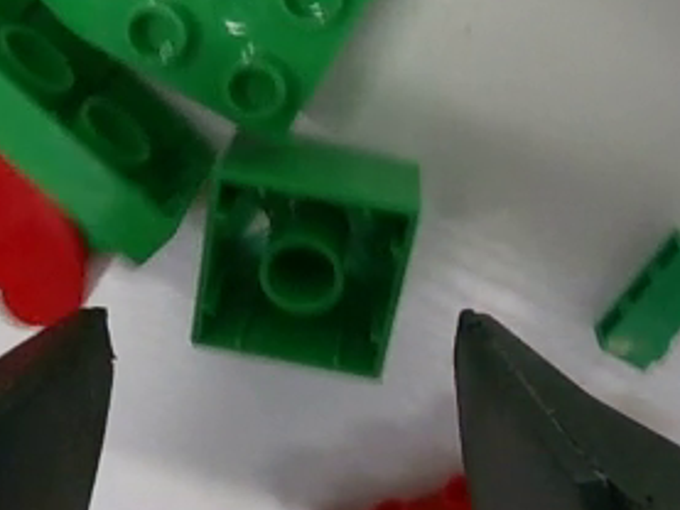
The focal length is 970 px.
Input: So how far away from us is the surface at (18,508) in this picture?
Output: 0.105 m from the camera.
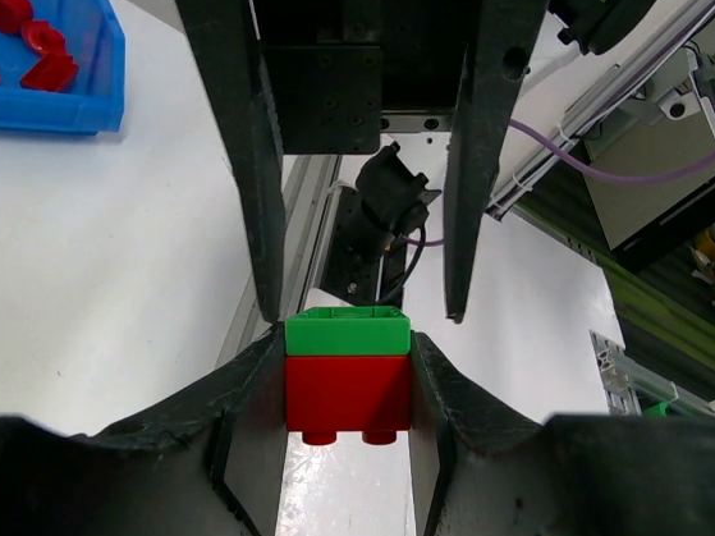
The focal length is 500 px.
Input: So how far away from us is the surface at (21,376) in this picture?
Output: 0.372 m from the camera.
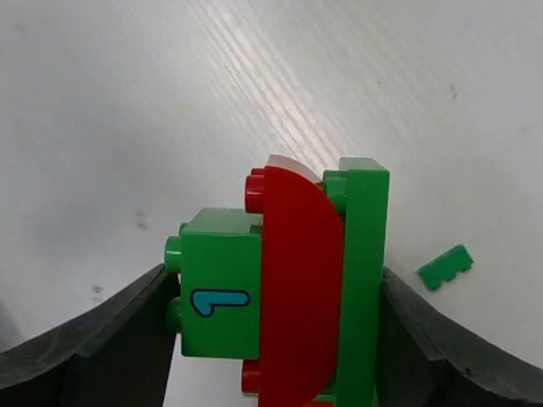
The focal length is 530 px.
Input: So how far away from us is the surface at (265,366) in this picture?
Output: 0.127 m from the camera.
